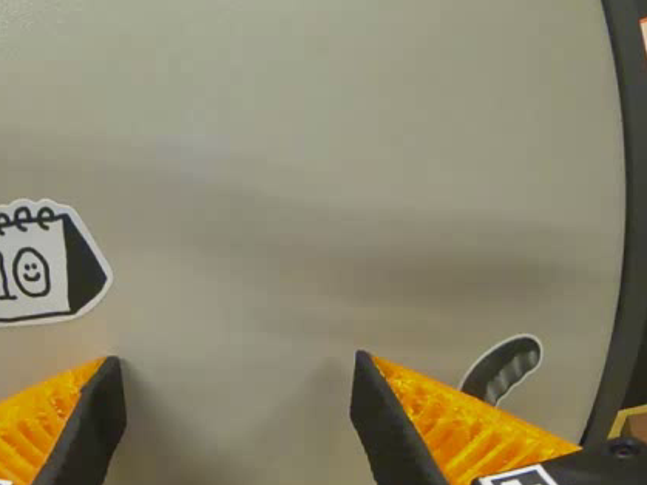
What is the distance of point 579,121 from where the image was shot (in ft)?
0.63

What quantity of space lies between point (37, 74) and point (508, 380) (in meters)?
0.23

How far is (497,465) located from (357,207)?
104 millimetres

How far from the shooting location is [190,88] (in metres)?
0.14

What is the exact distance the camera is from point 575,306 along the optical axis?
0.680 ft

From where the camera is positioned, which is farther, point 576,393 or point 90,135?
point 576,393

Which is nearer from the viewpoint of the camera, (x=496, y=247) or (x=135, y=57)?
(x=135, y=57)

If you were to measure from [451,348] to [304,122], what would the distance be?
0.371 feet

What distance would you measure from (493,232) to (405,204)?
42 mm

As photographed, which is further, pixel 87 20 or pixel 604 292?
pixel 604 292

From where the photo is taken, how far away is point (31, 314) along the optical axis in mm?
137

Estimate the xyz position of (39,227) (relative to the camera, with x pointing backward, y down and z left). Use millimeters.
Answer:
(-134, -2, 87)

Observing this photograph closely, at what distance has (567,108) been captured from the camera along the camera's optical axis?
0.620 feet

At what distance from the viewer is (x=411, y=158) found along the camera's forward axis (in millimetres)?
169

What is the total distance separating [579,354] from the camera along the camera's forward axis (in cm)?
21.5

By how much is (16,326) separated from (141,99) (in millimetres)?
95

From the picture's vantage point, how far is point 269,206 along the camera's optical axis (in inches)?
6.13

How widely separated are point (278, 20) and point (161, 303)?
113mm

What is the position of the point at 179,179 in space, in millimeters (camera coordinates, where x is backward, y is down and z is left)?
(-146, -22, 44)

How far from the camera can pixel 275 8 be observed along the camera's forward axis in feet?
0.48

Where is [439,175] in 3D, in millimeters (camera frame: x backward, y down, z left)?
(-174, -26, -43)
